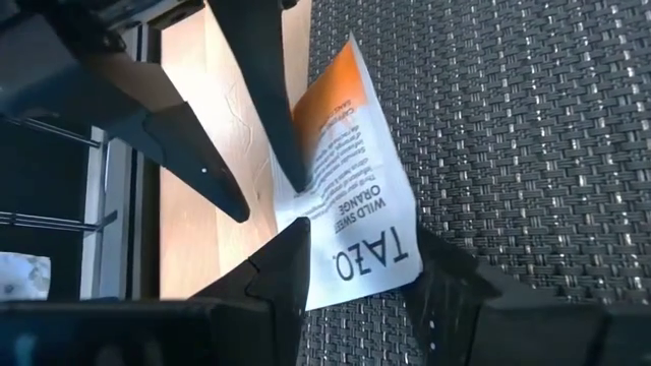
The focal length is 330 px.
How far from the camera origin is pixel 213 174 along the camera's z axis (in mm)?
122

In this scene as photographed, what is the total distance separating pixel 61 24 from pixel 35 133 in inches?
85.29

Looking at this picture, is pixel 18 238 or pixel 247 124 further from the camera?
pixel 18 238

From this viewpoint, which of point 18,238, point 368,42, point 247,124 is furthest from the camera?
point 18,238

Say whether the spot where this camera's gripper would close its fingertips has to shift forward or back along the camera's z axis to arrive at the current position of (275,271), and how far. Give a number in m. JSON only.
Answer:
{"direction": "back", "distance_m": 0.040}

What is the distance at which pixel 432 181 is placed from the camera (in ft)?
0.343

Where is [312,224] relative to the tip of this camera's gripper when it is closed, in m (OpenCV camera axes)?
(-0.015, -0.003, 0.016)

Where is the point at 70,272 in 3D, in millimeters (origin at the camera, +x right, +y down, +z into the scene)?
(-1165, 415, 1509)

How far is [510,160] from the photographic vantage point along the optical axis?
0.309 feet

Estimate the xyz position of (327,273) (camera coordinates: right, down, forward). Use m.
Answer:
(0.001, 0.032, 0.116)

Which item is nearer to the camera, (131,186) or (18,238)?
(131,186)

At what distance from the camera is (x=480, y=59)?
10.5 centimetres

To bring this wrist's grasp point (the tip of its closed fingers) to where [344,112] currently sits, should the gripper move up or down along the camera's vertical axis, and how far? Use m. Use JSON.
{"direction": "up", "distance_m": 0.045}

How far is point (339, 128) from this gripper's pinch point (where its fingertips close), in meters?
0.042

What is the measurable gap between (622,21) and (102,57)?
5.73 inches

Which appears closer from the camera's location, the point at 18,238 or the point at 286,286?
the point at 286,286

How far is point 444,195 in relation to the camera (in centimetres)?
10.2

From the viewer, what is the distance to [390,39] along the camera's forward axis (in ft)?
0.408

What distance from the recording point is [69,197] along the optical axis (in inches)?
66.60

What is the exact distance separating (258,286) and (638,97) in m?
0.102

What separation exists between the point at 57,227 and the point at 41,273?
242mm

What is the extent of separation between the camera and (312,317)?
11.6 centimetres

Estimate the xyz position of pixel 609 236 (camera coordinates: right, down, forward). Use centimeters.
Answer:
(6.9, 1.3, 7.9)

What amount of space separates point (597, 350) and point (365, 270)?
0.074 meters

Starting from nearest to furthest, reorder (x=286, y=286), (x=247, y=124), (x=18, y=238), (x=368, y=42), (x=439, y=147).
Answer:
(x=286, y=286) → (x=439, y=147) → (x=368, y=42) → (x=247, y=124) → (x=18, y=238)

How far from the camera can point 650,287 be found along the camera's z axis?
0.241ft

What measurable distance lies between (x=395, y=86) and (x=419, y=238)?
2.32 inches
